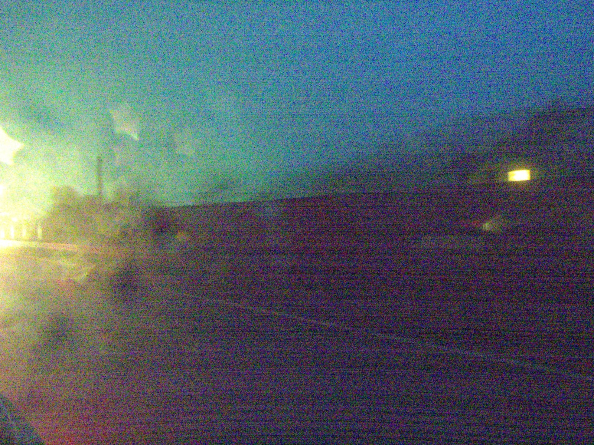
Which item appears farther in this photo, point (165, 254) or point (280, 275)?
point (165, 254)

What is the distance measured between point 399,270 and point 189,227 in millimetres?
7962

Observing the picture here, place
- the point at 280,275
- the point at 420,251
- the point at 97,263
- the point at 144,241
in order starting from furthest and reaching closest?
the point at 97,263 → the point at 144,241 → the point at 280,275 → the point at 420,251

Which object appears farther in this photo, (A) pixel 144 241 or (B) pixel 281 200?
(A) pixel 144 241

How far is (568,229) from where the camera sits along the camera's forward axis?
215 inches

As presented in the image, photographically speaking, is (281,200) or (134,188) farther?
(134,188)

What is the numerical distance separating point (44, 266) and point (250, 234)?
10919 mm

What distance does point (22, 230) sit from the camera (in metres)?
27.0

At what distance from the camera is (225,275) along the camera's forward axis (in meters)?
10.3

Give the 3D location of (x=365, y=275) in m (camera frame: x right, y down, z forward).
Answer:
(1.20, 0.90, 6.48)

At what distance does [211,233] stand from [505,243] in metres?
7.79

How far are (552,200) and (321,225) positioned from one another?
442cm

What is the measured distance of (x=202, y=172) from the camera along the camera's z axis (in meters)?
11.8

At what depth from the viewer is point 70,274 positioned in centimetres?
1231

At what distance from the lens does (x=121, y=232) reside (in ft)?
45.7

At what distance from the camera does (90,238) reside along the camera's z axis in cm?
1615

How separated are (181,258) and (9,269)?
28.7 ft

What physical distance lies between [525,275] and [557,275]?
0.42m

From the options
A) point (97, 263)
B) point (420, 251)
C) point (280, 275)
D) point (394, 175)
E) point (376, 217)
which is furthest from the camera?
point (394, 175)

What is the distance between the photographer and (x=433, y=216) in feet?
22.2

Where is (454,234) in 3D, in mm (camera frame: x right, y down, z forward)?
(2775, 207, 6544)

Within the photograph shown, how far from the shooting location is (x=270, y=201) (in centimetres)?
950

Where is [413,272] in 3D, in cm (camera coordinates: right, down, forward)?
(185, 78, 590)
